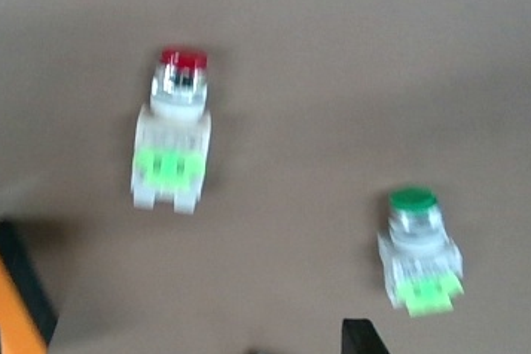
Give the true size of the red button @ <176, 145> along its longest axis. I need it in inches. Answer: 3.2 inches
Please tell me the depth of the red button @ <176, 145> as seen from the camera. I need it in inches. Answer: 11.4 inches
Can the hand, opened 2.5 inches, get around the red button @ <176, 145>? Answer: yes
